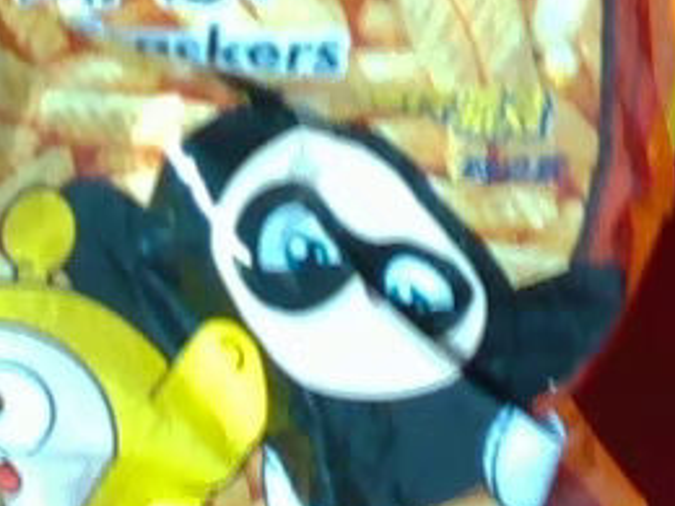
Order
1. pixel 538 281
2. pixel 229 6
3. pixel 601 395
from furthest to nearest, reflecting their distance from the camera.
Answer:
1. pixel 601 395
2. pixel 538 281
3. pixel 229 6

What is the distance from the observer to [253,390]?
0.227m

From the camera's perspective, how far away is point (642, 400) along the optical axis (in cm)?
28.1

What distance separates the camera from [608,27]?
209 millimetres

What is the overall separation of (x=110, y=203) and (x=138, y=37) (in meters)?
0.033

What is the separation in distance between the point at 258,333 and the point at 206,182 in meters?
0.022

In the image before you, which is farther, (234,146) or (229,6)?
(234,146)

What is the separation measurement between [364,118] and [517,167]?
0.021m

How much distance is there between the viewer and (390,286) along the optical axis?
0.732ft

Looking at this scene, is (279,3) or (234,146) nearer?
(279,3)

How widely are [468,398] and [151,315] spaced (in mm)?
47

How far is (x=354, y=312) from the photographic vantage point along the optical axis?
21.9 cm

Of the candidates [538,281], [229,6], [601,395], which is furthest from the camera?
[601,395]

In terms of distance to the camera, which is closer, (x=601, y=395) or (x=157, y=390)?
(x=157, y=390)

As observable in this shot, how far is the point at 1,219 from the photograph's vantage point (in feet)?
0.698

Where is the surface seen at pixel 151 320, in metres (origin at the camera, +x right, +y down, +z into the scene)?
(-0.027, 0.010, 0.227)

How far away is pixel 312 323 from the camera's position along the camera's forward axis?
0.219 m

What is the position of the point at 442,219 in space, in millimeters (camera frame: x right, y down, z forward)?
(14, -5, 214)

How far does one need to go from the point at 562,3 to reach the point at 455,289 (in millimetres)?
42

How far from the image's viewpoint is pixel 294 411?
22.2 centimetres

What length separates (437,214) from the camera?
0.700 feet

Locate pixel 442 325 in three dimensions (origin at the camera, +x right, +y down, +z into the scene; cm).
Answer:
(1.5, 1.0, 22.4)
